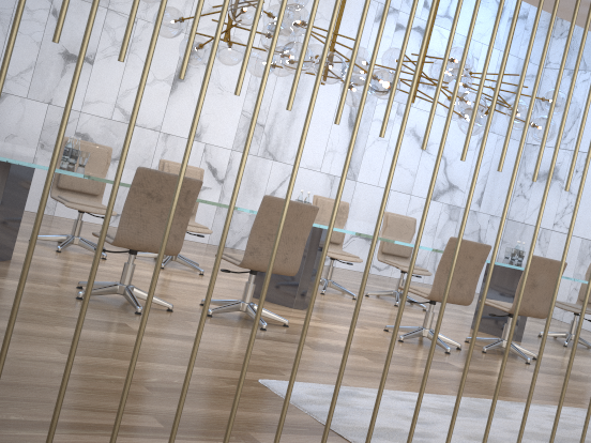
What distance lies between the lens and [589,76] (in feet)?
45.8

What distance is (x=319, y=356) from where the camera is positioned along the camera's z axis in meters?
6.72

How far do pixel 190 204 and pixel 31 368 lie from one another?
2303 mm

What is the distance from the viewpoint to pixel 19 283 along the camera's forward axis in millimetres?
3468

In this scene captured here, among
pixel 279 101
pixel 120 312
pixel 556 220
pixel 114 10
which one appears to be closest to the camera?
pixel 120 312

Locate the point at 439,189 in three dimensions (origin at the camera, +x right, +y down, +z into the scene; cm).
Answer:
(216, -47, 1415)

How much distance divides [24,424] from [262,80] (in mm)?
1657

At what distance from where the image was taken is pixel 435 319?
10.3 metres

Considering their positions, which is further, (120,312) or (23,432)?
(120,312)

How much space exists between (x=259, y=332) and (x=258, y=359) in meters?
0.94

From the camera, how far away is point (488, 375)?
25.0 feet

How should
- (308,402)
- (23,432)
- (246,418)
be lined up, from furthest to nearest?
(308,402), (246,418), (23,432)

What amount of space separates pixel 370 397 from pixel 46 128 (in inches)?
264

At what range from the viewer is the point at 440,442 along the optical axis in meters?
5.05

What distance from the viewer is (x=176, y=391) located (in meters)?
4.96

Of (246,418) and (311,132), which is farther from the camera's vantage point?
(311,132)

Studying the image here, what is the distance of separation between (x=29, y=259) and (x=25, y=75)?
7.97 m

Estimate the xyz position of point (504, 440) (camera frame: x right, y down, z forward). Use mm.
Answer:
(1199, 1254, 5433)

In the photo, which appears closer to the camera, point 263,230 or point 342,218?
point 263,230

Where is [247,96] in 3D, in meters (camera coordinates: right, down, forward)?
(-0.61, -1.62, 12.33)

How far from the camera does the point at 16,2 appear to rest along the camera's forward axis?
424 inches

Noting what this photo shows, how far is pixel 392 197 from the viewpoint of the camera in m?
13.7

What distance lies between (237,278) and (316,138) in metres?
3.70
